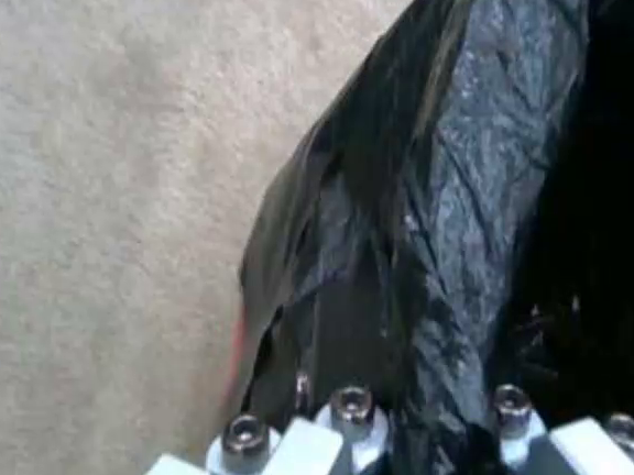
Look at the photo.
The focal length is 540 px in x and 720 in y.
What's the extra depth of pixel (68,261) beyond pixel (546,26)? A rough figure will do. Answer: Roughly 258 mm.
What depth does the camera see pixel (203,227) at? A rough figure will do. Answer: The depth is 412 mm.
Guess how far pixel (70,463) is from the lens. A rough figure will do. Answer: 323 mm from the camera.
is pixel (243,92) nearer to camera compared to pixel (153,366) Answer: No.
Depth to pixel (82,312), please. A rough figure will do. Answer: About 358 mm.
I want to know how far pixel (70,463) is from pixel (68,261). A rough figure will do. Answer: Just about 101 mm.
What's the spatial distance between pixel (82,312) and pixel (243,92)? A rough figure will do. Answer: I'd say 196 mm.
